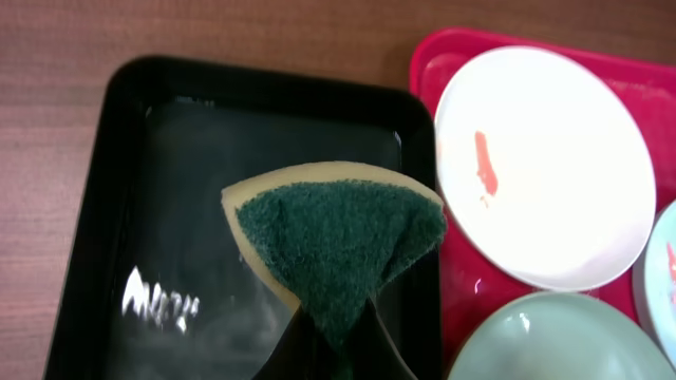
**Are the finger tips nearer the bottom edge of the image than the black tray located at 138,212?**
yes

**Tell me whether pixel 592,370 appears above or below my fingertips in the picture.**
below

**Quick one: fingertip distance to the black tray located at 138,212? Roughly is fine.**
16cm

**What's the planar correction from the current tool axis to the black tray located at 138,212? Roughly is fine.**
12cm left; 3cm down

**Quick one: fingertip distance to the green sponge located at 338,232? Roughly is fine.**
3cm

